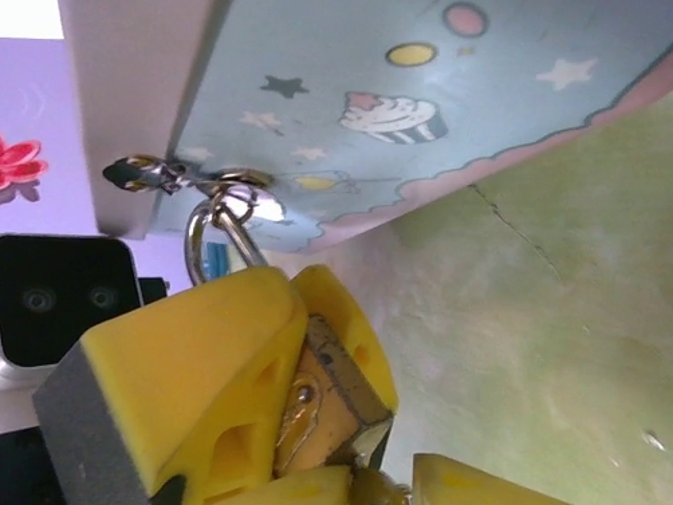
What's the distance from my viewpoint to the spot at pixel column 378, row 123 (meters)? It's about 0.094 meters away.
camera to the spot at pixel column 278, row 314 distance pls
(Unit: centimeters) It's about 9.0 centimeters away.
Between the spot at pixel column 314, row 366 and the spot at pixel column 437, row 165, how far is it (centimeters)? ~5.0 centimeters
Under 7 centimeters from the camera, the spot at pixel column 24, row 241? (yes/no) No.
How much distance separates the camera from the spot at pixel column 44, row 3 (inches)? The spot at pixel column 44, row 3 sits about 10.8 inches away.
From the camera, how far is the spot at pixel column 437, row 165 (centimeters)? Depth: 11.1 centimeters.
